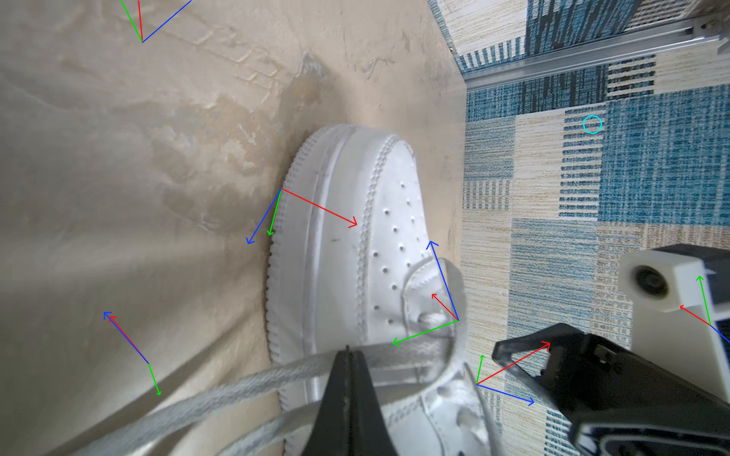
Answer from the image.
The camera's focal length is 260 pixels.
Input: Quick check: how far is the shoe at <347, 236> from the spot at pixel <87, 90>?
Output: approximately 87 millimeters
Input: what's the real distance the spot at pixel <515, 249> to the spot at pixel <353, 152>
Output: approximately 619 millimeters
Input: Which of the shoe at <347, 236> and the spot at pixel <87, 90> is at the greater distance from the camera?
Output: the shoe at <347, 236>
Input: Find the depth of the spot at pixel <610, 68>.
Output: approximately 481 millimeters
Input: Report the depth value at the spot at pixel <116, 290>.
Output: approximately 75 millimeters
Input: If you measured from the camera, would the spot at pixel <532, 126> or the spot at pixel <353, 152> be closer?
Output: the spot at pixel <353, 152>
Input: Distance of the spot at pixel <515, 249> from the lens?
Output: approximately 592 millimeters
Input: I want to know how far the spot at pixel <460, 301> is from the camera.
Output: approximately 117 millimeters
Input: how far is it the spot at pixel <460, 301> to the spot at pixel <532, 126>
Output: approximately 603 millimeters
